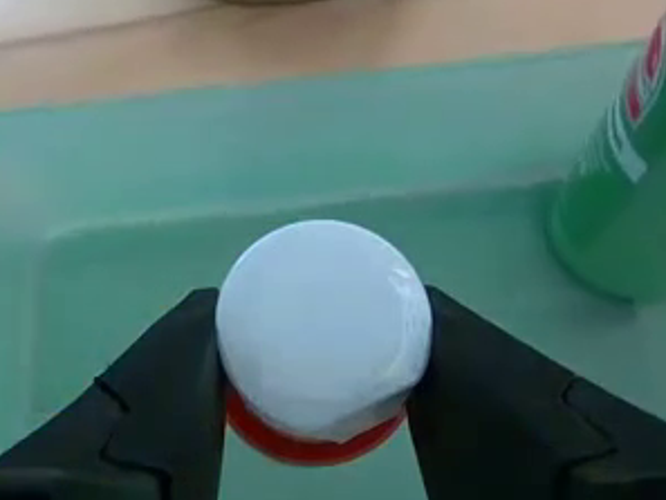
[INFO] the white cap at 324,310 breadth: 2.7 cm
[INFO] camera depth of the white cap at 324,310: 9.0 cm
